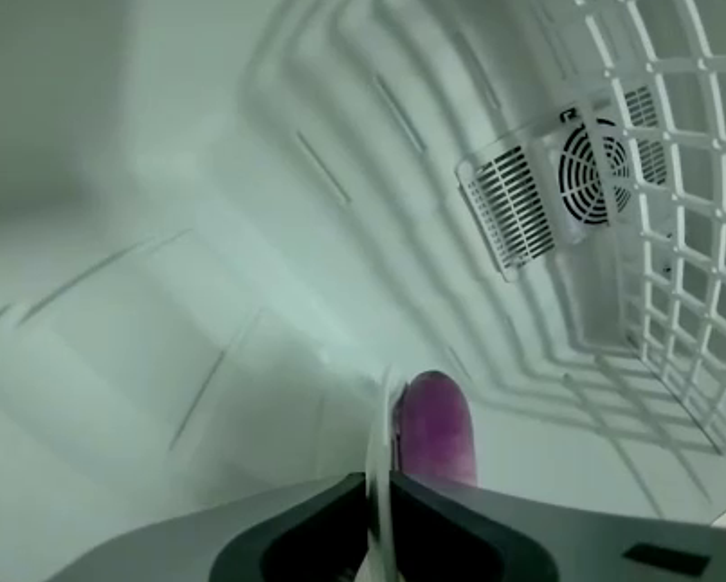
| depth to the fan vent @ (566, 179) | 16.7 centimeters. |
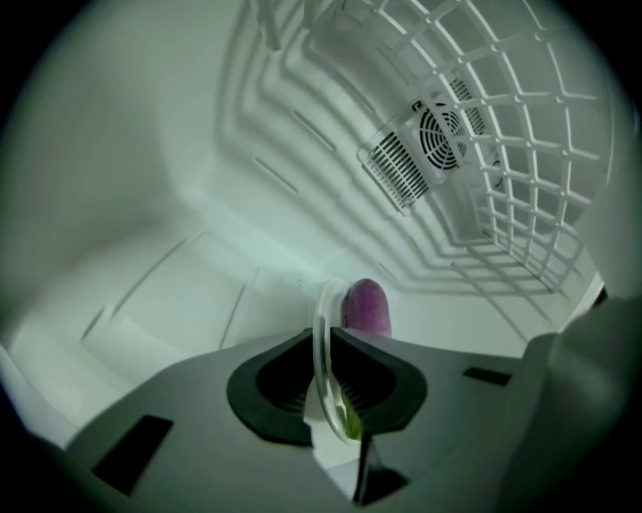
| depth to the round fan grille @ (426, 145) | 12.7 centimeters. |
